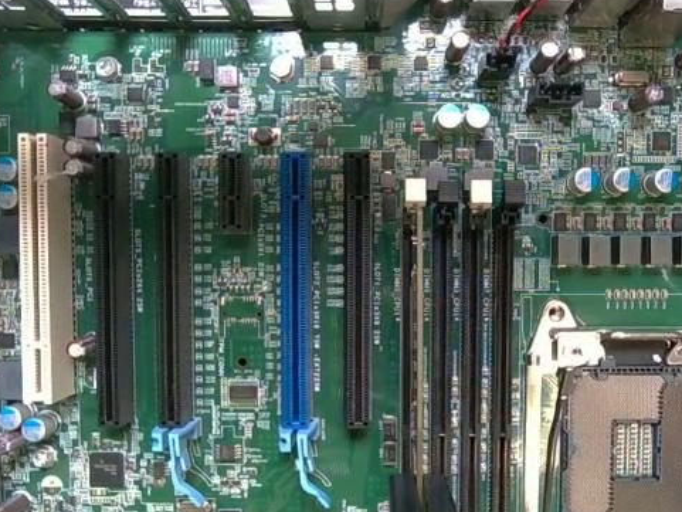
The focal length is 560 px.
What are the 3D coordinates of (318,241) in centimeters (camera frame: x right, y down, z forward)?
(-0.7, -0.5, 19.2)

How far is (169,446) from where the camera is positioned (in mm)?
185

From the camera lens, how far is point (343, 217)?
192 millimetres

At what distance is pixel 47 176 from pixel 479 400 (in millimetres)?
159

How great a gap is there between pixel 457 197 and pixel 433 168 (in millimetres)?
21

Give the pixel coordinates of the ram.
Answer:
(417, 360)

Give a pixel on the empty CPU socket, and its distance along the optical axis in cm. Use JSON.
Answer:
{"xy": [634, 447], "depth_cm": 18.4}

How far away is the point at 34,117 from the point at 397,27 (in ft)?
0.418

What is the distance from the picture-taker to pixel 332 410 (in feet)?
0.628

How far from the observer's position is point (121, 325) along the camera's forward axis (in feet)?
0.628

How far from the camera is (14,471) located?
0.645ft

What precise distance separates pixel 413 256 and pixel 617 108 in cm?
8.7

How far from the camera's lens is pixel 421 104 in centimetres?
19.1

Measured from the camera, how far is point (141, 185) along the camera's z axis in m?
0.196

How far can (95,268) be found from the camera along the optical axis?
0.638 ft

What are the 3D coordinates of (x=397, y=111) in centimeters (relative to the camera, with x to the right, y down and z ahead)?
(2.0, -4.9, 19.2)
